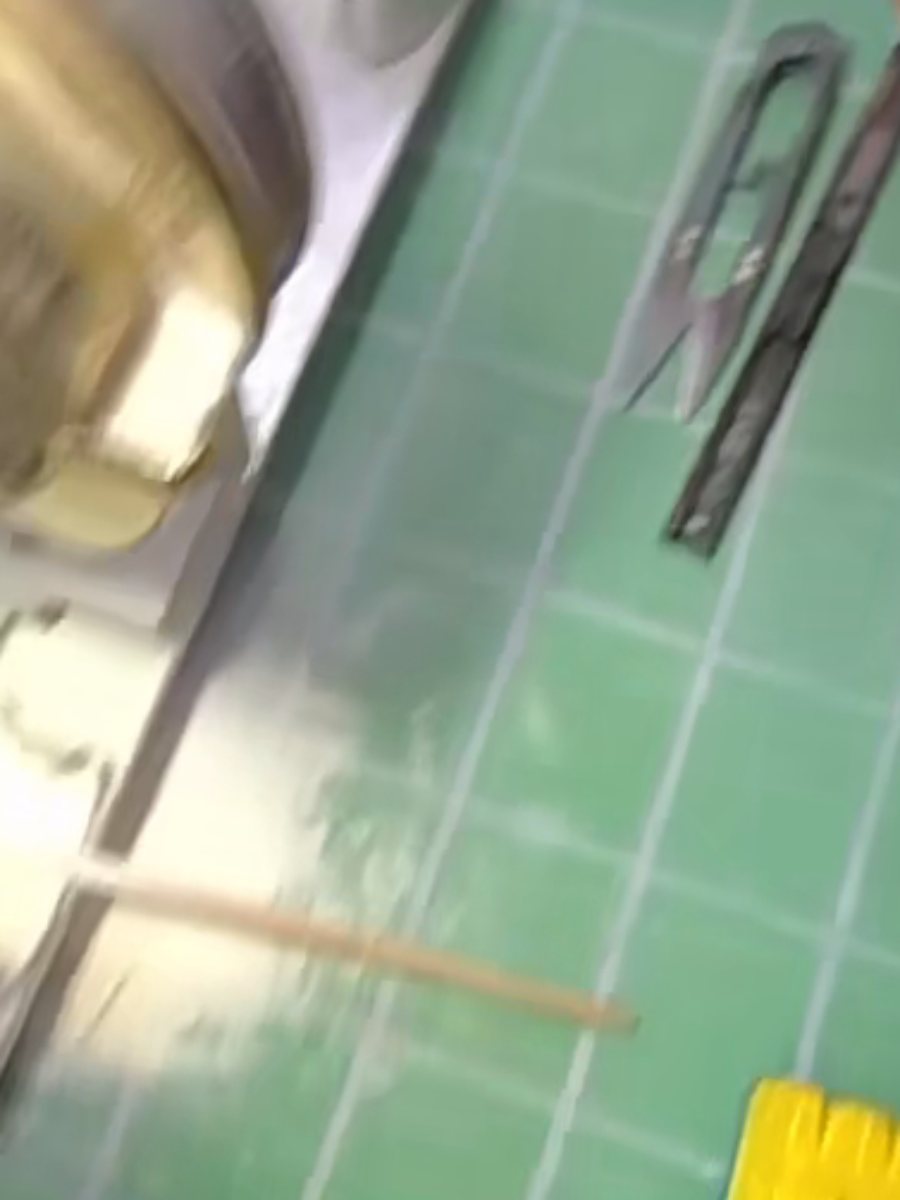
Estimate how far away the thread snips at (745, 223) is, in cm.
32.7
